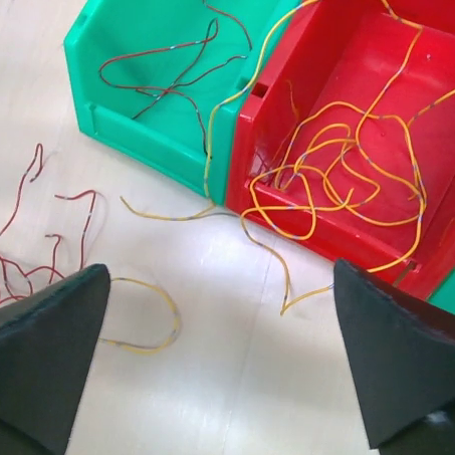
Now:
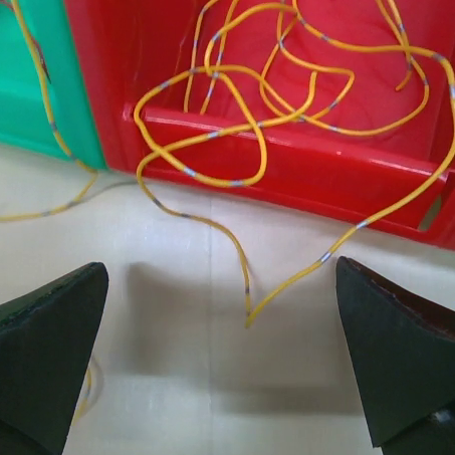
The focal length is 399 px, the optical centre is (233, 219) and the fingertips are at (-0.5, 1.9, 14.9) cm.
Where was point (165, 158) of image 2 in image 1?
[260, 212]
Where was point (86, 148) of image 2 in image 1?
[217, 194]
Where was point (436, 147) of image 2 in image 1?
[409, 243]
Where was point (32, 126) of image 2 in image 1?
[187, 171]
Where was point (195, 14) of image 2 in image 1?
[295, 125]
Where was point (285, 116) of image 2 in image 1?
[331, 206]
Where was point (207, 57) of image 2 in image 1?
[297, 162]
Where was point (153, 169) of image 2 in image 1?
[251, 215]
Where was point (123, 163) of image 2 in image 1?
[234, 207]
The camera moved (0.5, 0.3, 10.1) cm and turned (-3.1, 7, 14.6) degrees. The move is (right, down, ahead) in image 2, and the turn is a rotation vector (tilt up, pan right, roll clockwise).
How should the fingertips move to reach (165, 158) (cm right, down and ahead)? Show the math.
In image 1: (260, 212)
Lens distortion: small
Without the rotation = (260, 212) rotated by (3.1, -7, -14.6) degrees = (206, 190)
Disparity in x = 206 − 165 = 41 px
Pixels from centre = 206 − 233 = -27 px
Depth = (focal length × move right − pixels from centre × move ahead) / disparity = (399 × 0.5 − (-27) × 10.1) / 41 = (199.5 − (-272.7)) / 41 = 472.2 / 41 = 11.5 cm
Right of the camera = (x − centre x) × depth / focal length = (165 − 233) × 11.5 / 399 = -2.0 cm
Down from the camera = (y − centre y) × depth / focal length = (158 − 219) × 11.5 / 399 = -1.8 cm
From the fingertips = (right, down, depth) − fingertips = (-2.0, -1.8, 11.5) − (-0.5, 1.9, 14.9) = (-1.5, -3.7, -3.4) cm
Is that point where the fingertips would close? no
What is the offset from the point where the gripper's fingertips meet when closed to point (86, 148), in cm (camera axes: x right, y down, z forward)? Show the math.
In image 1: (217, 194)
Lens distortion: small
Without the rotation = (217, 194) rotated by (3.1, -7, -14.6) degrees = (159, 183)
Disparity in x = 159 − 86 = 73 px
Pixels from centre = 159 − 233 = -74 px
Depth = (focal length × move right − pixels from centre × move ahead) / disparity = (399 × 0.5 − (-74) × 10.1) / 73 = (199.5 − (-747.4)) / 73 = 946.9 / 73 = 13.0 cm
Right of the camera = (x − centre x) × depth / focal length = (86 − 233) × 13.0 / 399 = -4.8 cm
Down from the camera = (y − centre y) × depth / focal length = (148 − 219) × 13.0 / 399 = -2.3 cm
From the fingertips = (right, down, depth) − fingertips = (-4.8, -2.3, 13.0) − (-0.5, 1.9, 14.9) = (-4.3, -4.2, -1.9) cm
Is that point where the fingertips would close? no
